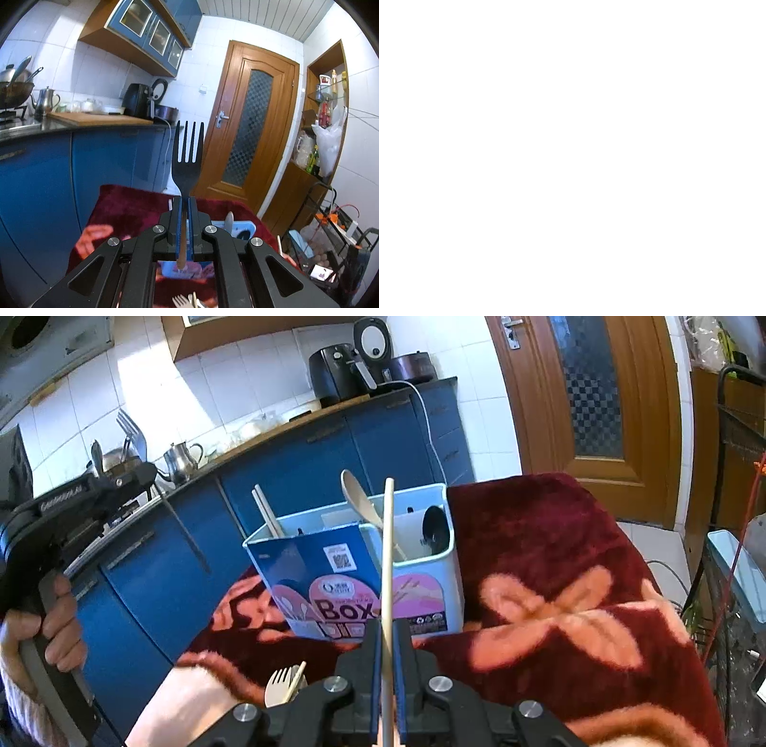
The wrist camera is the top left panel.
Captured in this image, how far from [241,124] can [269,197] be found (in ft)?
2.837

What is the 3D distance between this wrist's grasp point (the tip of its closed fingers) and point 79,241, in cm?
29.8

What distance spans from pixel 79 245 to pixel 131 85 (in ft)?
3.800

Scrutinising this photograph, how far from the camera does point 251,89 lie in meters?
1.275

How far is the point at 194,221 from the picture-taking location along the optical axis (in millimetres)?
87

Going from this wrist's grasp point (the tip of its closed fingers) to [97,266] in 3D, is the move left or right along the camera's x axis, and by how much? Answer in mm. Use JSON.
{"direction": "left", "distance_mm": 43}

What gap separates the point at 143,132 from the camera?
2.965 feet

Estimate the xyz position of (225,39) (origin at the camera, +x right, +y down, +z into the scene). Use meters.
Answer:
(0.457, -1.412, 1.199)

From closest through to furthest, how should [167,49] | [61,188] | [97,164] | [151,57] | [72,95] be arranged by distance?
[61,188]
[97,164]
[72,95]
[151,57]
[167,49]

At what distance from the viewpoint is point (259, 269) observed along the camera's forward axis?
0.046 meters

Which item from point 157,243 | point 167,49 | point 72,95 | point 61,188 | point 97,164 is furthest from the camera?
point 167,49

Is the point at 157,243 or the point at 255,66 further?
the point at 255,66

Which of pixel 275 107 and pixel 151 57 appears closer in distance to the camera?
pixel 151 57

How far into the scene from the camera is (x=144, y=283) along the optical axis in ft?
0.132

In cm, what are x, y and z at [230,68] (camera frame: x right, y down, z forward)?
(47.0, -99.9, 126.7)

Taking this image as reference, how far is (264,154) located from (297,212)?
2.392ft

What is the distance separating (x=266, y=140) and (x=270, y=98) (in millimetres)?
449

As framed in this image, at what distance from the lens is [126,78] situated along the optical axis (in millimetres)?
1137

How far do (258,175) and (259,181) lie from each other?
0.067m

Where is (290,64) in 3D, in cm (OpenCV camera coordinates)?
(117.8, -110.6, 105.0)

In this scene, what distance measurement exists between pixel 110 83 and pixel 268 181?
183.8 cm

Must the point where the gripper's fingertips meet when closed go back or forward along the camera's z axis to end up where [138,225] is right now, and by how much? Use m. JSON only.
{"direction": "forward", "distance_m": 0.216}

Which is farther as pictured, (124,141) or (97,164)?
(124,141)

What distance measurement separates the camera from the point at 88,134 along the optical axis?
0.492m

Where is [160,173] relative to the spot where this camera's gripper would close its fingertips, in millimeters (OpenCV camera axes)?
(-262, 83, 1312)

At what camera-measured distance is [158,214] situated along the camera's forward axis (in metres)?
0.416

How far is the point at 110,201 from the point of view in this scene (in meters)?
0.397
